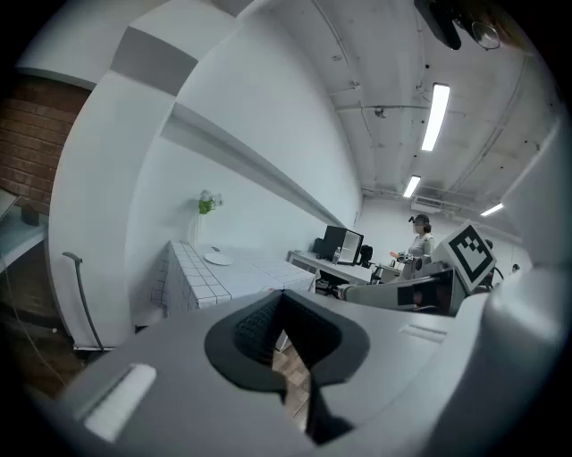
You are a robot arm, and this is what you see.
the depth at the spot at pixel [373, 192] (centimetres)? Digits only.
431.0
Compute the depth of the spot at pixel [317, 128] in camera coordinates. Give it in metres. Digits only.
1.421
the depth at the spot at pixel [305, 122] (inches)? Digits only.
48.0
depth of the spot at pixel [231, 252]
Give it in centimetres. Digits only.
89.7
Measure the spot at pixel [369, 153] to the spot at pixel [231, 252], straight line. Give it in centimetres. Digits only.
341.5
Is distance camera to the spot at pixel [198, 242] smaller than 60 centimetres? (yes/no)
No
